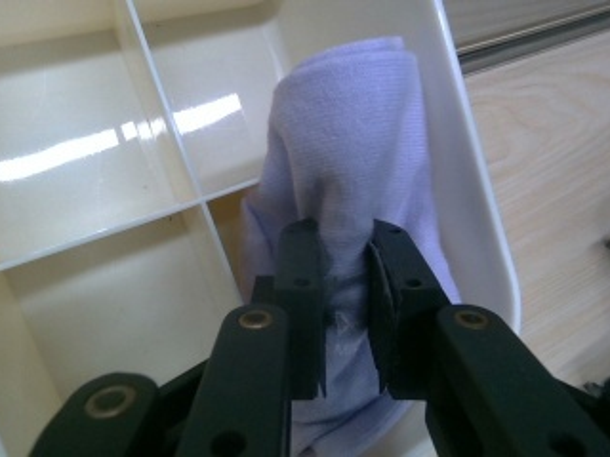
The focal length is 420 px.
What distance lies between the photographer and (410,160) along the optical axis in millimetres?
92

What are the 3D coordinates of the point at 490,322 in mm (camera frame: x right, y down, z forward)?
(31, 16, 70)

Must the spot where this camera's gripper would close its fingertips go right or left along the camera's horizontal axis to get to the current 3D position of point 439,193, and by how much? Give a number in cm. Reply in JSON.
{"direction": "right", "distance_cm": 2.5}

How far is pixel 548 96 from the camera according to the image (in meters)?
0.213

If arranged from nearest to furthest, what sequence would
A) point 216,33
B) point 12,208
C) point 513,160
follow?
1. point 12,208
2. point 216,33
3. point 513,160

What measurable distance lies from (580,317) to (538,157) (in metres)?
0.091

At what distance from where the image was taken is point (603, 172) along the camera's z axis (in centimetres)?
23.1

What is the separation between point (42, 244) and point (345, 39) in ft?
0.366

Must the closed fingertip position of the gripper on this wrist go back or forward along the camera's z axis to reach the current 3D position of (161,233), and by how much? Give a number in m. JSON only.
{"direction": "forward", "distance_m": 0.025}

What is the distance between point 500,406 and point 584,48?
0.801 ft

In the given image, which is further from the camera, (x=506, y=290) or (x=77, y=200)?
(x=77, y=200)

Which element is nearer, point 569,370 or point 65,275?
point 65,275

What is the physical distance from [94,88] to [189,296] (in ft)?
0.245

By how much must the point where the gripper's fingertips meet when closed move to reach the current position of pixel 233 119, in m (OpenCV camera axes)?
(-0.034, -0.047, 0.035)

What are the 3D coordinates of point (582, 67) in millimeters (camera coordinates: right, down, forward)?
(150, -87, 223)

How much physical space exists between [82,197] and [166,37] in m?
0.061

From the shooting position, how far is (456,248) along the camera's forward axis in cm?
10.7

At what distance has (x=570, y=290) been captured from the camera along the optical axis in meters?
0.222

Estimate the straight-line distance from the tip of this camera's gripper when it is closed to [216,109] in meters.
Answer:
0.072

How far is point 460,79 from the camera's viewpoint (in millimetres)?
92

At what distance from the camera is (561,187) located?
218 mm

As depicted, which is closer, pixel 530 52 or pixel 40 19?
pixel 40 19

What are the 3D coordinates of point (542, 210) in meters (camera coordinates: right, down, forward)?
(0.122, -0.009, 0.212)

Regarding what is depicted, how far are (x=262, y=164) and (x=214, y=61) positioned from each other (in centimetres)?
4.0

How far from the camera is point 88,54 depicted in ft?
0.426

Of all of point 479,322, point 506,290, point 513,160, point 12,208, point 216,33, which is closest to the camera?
point 479,322

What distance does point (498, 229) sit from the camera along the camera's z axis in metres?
0.097
